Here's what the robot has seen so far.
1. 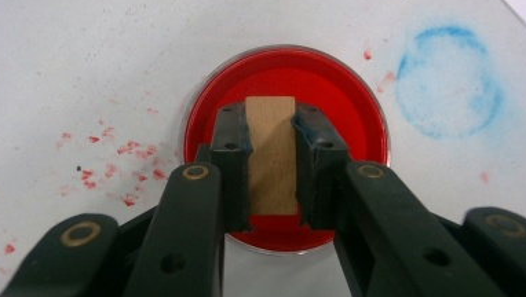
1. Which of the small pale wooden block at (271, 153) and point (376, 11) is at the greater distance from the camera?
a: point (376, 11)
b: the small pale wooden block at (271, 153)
a: point (376, 11)
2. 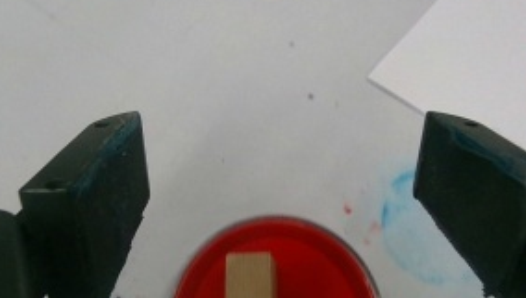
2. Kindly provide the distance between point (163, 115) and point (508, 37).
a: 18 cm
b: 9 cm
a: 18 cm
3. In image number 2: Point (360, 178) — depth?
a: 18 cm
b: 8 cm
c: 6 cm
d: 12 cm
a: 18 cm
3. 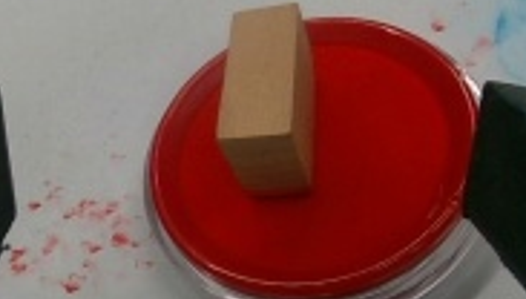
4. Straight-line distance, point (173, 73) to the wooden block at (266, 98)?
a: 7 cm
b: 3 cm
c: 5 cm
a: 7 cm
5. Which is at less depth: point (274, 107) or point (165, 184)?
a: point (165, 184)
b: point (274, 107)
b: point (274, 107)
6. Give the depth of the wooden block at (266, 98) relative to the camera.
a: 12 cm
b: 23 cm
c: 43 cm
a: 12 cm
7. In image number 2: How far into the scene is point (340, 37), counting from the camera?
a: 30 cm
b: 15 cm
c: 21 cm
c: 21 cm
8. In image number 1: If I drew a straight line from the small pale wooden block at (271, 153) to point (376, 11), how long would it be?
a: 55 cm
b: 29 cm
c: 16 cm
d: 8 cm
d: 8 cm
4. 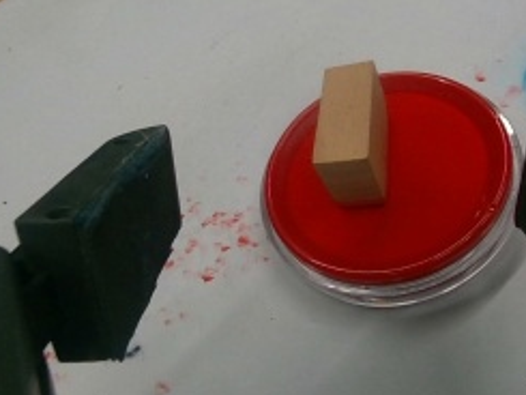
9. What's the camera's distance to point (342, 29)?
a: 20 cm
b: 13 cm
a: 20 cm
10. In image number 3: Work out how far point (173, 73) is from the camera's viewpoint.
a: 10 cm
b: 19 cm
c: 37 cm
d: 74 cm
b: 19 cm
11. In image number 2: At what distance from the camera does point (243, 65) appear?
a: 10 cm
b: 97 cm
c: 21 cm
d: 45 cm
c: 21 cm
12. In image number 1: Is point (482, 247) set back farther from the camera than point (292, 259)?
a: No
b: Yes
a: No
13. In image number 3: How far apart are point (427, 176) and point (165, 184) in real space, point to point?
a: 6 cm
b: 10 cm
a: 6 cm
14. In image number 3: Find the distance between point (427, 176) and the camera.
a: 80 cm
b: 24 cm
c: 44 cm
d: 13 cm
d: 13 cm
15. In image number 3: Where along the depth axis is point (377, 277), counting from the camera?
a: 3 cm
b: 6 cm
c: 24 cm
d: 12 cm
d: 12 cm
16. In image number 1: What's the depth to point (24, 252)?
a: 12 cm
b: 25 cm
a: 12 cm
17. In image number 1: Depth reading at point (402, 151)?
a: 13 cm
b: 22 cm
a: 13 cm
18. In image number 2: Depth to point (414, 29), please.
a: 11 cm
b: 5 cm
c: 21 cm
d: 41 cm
c: 21 cm
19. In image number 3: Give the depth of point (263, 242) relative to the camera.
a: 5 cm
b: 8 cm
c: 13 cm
c: 13 cm
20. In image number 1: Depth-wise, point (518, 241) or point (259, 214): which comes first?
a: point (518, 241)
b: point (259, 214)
a: point (518, 241)
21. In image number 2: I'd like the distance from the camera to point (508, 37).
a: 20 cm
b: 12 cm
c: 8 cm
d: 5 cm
a: 20 cm
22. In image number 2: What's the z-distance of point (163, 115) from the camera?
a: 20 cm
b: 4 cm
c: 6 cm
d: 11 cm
a: 20 cm
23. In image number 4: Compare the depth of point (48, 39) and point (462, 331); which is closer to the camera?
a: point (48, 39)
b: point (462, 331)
b: point (462, 331)
